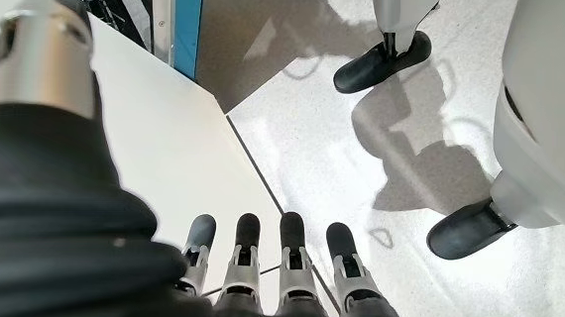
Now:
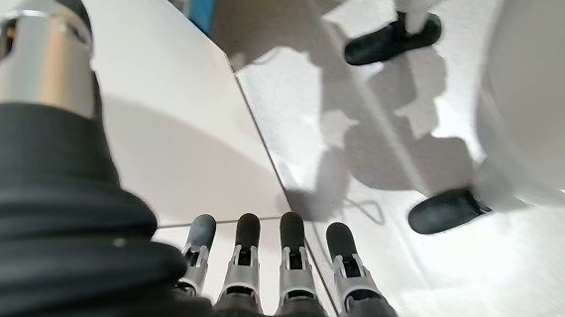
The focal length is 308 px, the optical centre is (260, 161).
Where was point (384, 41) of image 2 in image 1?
[373, 64]
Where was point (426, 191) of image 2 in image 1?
[442, 210]
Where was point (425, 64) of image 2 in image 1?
[418, 82]
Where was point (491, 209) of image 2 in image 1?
[516, 224]
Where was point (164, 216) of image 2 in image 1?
hidden
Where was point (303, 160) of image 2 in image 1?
[308, 192]
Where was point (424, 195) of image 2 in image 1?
[441, 214]
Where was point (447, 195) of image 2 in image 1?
[465, 212]
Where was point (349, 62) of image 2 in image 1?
[340, 90]
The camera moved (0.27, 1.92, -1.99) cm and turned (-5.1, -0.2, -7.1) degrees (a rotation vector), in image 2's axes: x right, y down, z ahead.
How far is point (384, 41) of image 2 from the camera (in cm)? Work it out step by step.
Match in image 1: (373, 64)
Lens distortion: small
Without the rotation = (373, 64) rotated by (5.1, 0.2, 7.1) degrees = (391, 48)
Parallax in x = 391 - 384 = 7 px, too small to triangulate
Estimated depth ≈ 57.9 cm
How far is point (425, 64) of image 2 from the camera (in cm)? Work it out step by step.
Match in image 1: (418, 82)
Lens distortion: small
Without the rotation = (418, 82) rotated by (5.1, 0.2, 7.1) degrees = (434, 73)
Parallax in x = 434 - 425 = 9 px, too small to triangulate
Estimated depth ≈ 60.0 cm
